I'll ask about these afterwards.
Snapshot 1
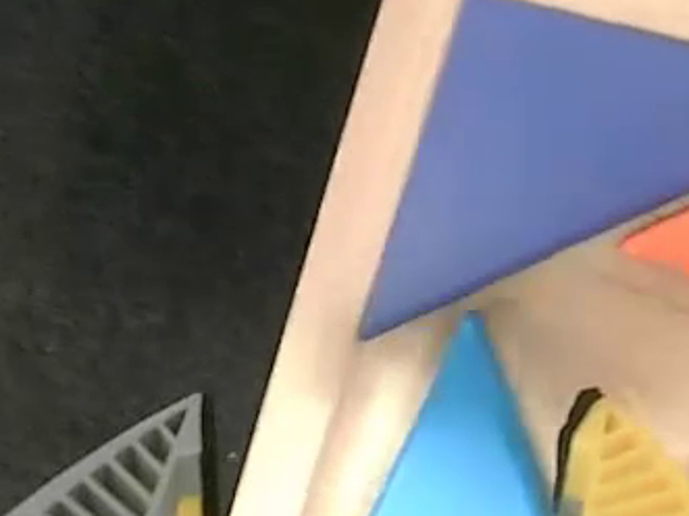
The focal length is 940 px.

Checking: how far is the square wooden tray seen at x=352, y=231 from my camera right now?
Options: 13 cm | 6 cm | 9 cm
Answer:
13 cm
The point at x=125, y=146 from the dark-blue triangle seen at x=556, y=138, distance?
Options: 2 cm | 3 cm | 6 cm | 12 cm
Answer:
6 cm
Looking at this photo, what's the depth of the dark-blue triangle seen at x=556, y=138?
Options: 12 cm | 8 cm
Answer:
12 cm
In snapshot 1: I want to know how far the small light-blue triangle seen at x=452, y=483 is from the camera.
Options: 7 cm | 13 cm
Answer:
13 cm
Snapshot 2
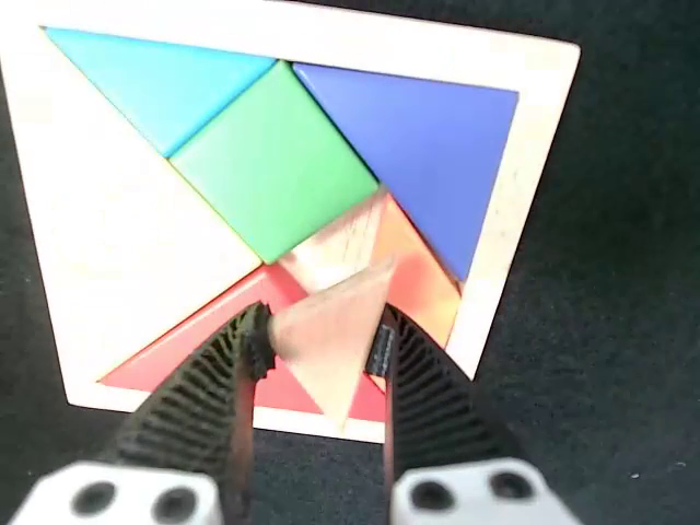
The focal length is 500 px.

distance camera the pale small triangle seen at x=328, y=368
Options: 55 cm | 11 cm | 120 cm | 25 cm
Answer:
11 cm
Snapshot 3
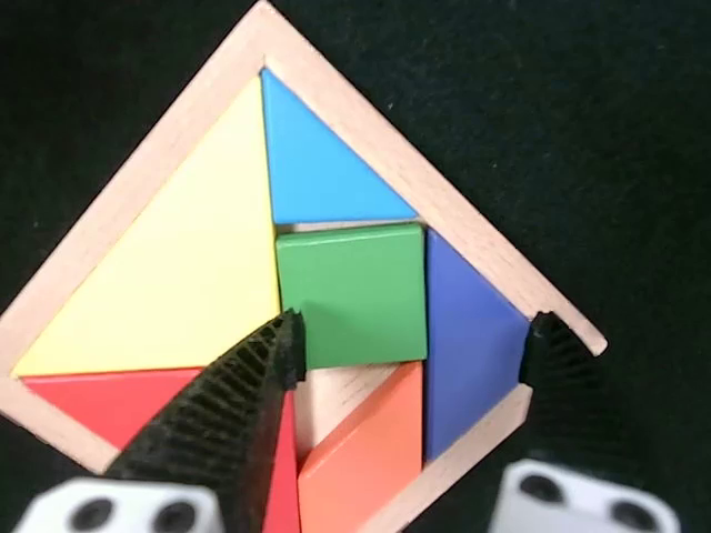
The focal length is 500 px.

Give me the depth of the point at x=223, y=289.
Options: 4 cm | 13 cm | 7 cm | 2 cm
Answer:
13 cm
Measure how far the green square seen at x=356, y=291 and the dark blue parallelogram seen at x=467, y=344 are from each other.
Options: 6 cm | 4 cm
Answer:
4 cm
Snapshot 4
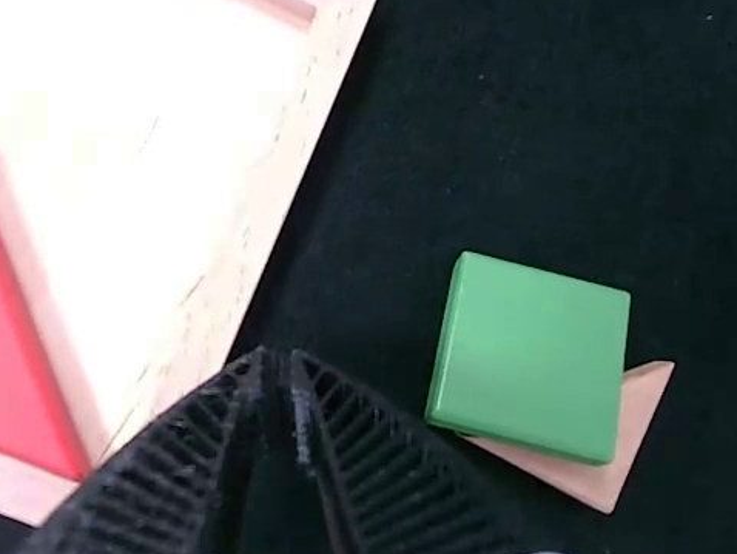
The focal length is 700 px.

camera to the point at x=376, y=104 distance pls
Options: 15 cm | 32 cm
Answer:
15 cm
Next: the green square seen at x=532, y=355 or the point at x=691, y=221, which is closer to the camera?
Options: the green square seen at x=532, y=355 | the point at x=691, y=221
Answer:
the green square seen at x=532, y=355
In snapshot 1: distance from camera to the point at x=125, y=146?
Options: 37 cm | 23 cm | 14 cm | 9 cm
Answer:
14 cm
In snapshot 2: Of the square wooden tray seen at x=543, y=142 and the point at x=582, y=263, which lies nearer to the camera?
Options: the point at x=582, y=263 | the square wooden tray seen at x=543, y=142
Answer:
the square wooden tray seen at x=543, y=142
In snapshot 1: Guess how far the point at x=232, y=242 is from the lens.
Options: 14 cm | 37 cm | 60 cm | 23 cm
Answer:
14 cm
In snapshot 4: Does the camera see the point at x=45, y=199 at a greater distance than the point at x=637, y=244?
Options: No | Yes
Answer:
No
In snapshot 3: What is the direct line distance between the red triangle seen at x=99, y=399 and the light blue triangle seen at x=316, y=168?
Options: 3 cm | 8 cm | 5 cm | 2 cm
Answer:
8 cm
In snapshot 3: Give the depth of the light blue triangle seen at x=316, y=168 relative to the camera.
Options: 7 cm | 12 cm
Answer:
12 cm
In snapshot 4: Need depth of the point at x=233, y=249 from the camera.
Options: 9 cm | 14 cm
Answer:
14 cm
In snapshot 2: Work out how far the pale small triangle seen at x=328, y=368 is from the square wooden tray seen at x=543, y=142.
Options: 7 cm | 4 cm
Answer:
7 cm
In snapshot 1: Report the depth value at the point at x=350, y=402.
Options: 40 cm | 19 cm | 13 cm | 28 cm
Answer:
13 cm
